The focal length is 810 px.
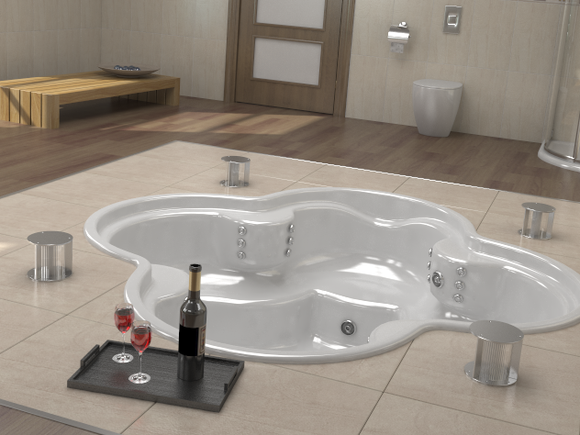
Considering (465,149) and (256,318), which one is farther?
(465,149)

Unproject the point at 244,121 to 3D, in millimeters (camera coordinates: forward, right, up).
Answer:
(5929, -332, 702)

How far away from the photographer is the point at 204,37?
671 centimetres

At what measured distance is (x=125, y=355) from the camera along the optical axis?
2257 millimetres

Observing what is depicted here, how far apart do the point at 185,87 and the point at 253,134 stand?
5.35 ft

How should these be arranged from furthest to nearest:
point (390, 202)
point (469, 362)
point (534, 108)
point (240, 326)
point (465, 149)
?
point (534, 108)
point (465, 149)
point (390, 202)
point (240, 326)
point (469, 362)

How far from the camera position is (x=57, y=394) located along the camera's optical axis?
2.07 m

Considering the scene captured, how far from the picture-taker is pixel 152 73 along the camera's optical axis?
6468 mm

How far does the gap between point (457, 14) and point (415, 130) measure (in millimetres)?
913

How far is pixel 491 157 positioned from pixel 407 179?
1.03 metres

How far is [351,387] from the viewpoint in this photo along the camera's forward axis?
2206 millimetres

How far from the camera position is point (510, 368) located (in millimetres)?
2305

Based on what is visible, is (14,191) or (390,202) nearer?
(14,191)

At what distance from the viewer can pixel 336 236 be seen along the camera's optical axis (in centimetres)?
416

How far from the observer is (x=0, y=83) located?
540cm

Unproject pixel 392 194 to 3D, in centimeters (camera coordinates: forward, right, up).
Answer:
(413, 52, 12)

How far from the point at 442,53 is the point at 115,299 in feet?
13.4

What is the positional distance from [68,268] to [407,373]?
4.06 feet

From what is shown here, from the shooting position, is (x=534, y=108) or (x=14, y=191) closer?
(x=14, y=191)

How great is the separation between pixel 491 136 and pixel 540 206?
2.50m

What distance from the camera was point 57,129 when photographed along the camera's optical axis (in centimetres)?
517

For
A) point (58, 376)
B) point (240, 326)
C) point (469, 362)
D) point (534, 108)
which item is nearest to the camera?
point (58, 376)

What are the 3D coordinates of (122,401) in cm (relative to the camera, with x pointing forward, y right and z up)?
(206, -42, -45)
